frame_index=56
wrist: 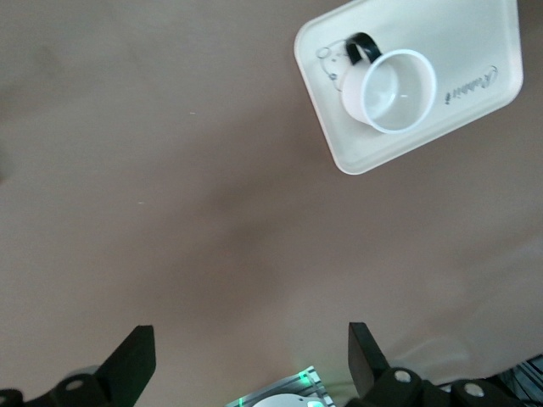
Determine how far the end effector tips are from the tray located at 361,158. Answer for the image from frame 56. Looks like 38.5 centimetres.
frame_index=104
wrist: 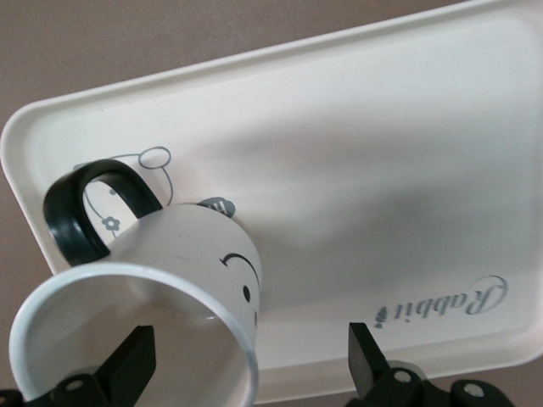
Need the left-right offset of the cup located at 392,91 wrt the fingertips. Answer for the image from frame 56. That's 17.9 centimetres right.
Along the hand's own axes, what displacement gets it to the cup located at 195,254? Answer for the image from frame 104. That's 2.2 centimetres left, 4.5 centimetres up and 2.6 centimetres back.
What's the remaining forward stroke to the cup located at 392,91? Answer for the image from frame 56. Roughly 32.5 centimetres.
